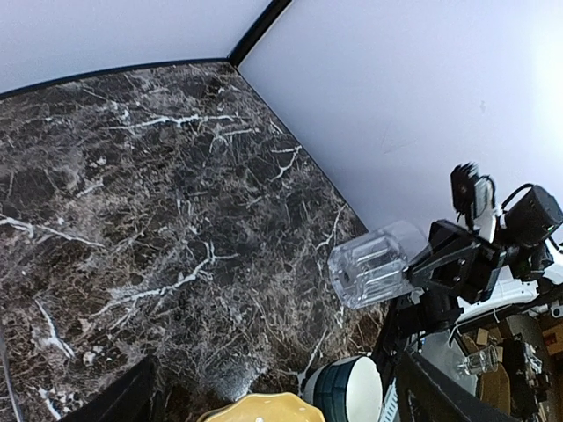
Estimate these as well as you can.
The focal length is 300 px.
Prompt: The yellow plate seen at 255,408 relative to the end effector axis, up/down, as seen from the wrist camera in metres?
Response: 0.204 m down

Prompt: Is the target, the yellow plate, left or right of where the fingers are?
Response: left

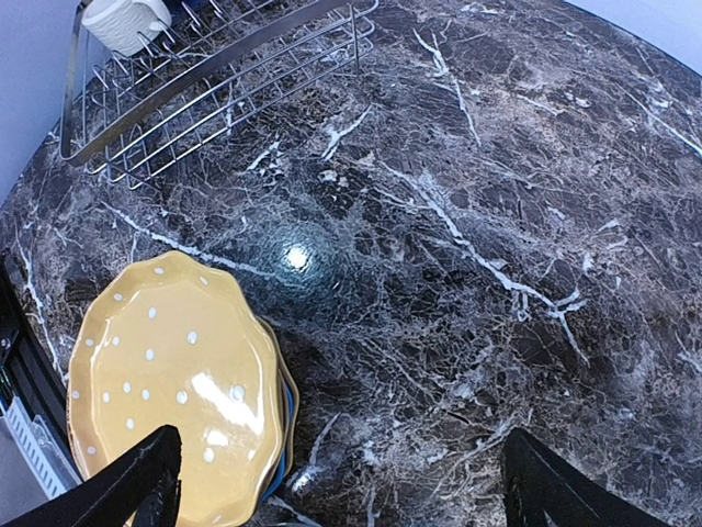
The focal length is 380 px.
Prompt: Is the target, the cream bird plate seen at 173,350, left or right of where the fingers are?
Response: left

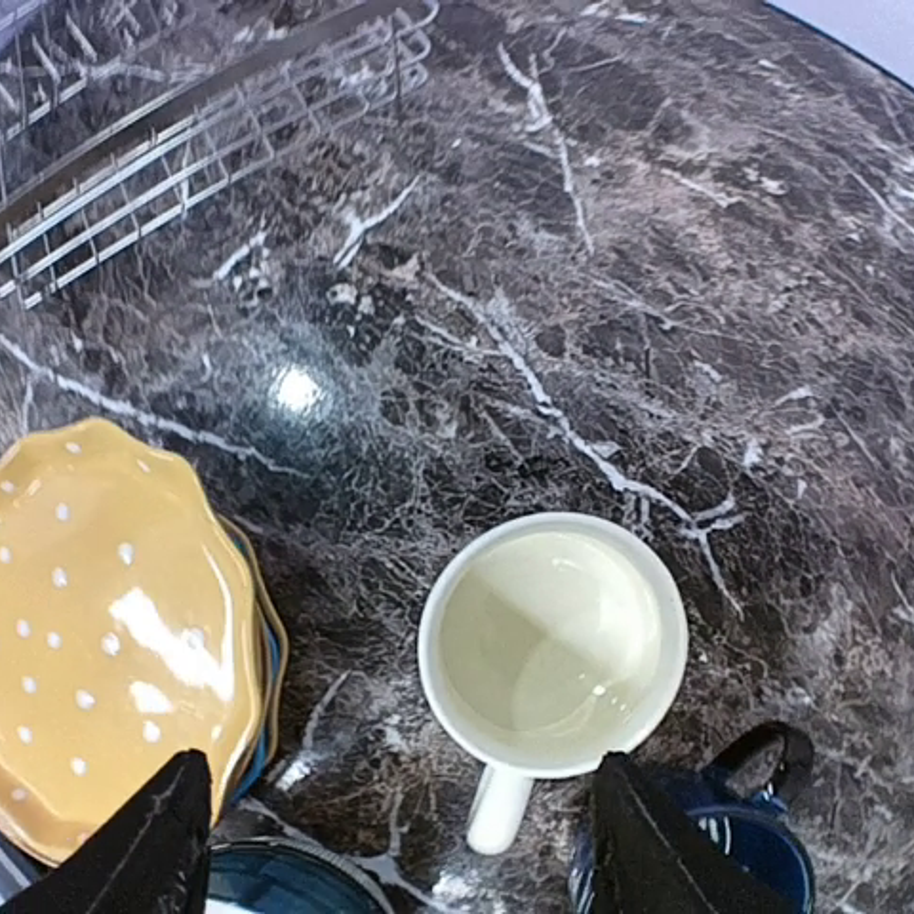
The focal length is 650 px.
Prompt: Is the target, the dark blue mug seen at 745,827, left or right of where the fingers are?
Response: right

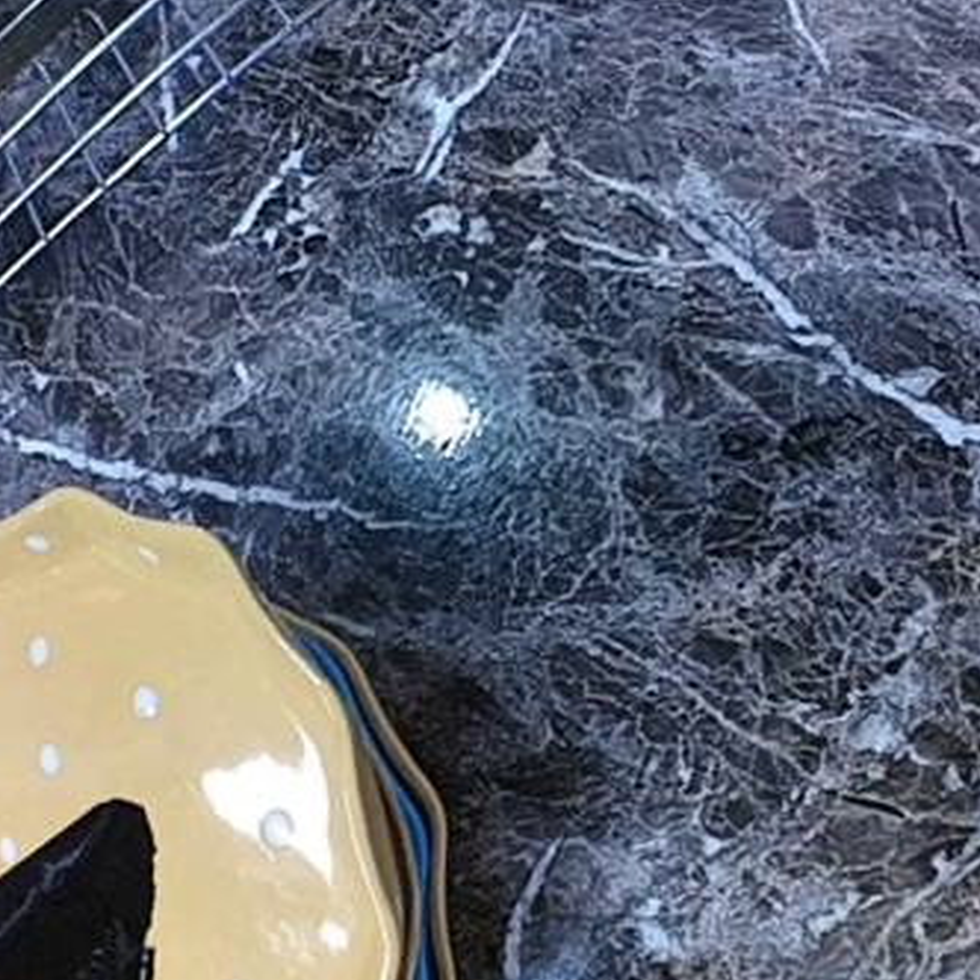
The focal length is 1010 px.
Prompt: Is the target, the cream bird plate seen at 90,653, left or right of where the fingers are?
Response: left

